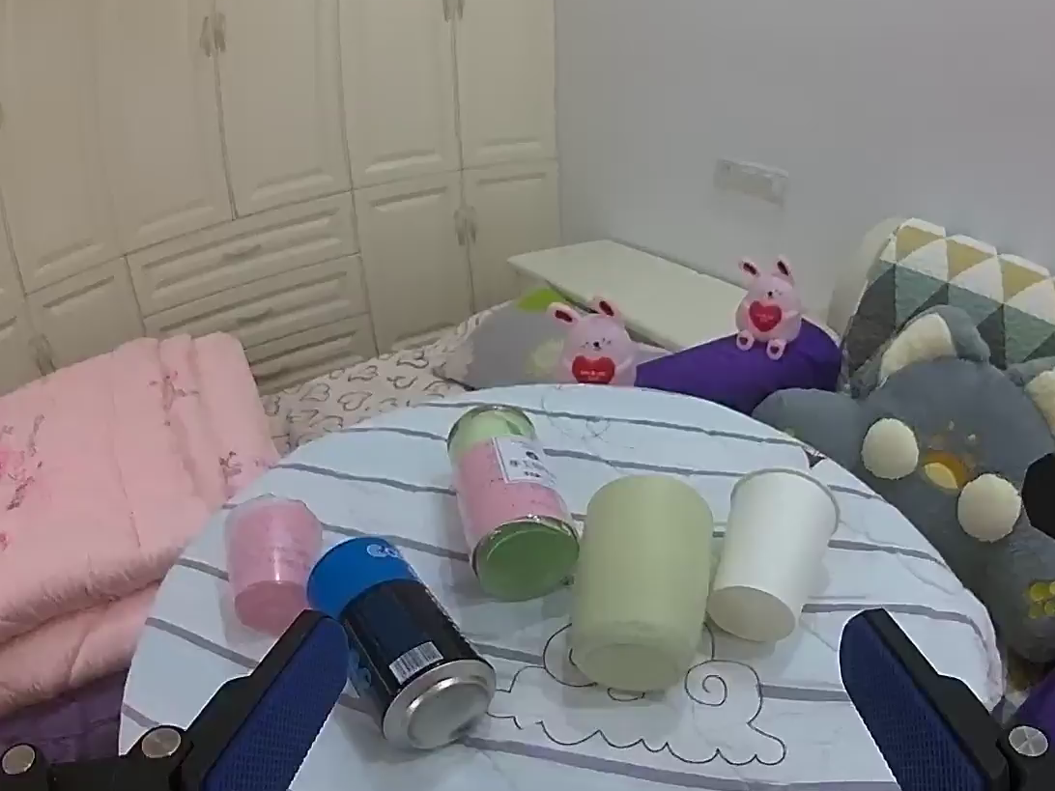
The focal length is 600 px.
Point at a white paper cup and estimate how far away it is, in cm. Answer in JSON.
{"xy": [783, 521], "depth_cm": 32.7}
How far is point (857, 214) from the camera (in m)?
1.157
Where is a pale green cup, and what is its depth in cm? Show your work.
Position in the image: (642, 568)
Opposite edges: (576, 571), (708, 593)
Span in the image = sqrt((708 - 576)^2 + (593 - 571)^2) = 134 px
Physical span: about 7.0 cm
Depth = focal length * physical span / span in the image = 600 * 7.0 / 134 = 31.3 cm
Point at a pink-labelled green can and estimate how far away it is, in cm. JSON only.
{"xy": [519, 529], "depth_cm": 33.0}
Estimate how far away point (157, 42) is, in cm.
109.3
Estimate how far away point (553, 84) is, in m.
1.900
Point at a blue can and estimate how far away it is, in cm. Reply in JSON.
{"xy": [422, 677], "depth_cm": 24.4}
